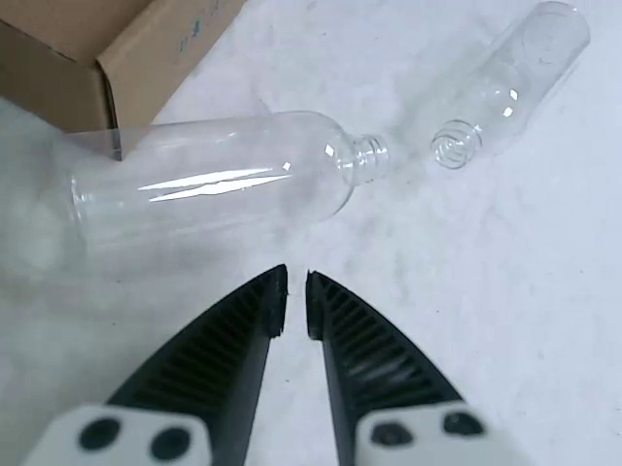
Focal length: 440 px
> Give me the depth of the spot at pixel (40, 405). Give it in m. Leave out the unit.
0.136
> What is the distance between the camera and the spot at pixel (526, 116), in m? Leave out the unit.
0.222
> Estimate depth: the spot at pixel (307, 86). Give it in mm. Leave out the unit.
211
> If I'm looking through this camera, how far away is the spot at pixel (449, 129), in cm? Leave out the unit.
21.0
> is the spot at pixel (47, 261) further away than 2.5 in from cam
yep
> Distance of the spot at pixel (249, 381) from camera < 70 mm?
nope
